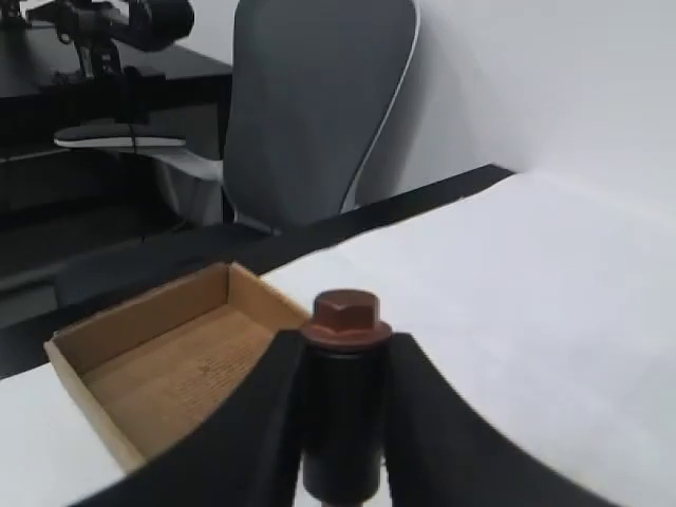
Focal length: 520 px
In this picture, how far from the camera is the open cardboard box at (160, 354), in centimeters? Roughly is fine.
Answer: ~41cm
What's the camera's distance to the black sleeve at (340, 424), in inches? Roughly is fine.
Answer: ~4in
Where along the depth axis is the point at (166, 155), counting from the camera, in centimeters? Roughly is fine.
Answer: ~118cm
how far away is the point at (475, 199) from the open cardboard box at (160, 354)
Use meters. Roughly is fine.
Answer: ~0.45m
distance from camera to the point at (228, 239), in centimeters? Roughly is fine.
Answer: ~112cm
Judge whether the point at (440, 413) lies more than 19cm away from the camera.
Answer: No
